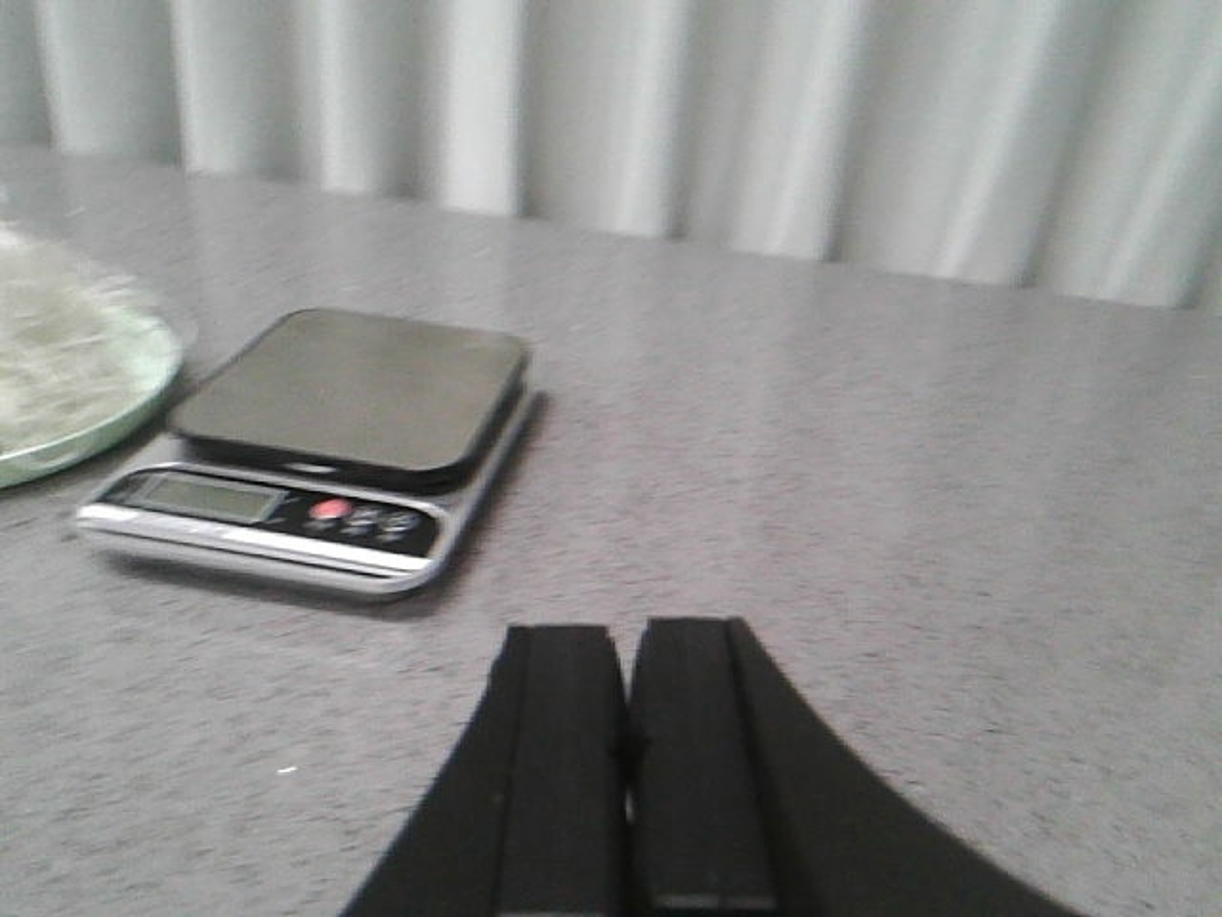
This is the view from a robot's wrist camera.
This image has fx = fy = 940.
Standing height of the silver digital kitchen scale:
3.8cm
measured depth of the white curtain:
71.7cm
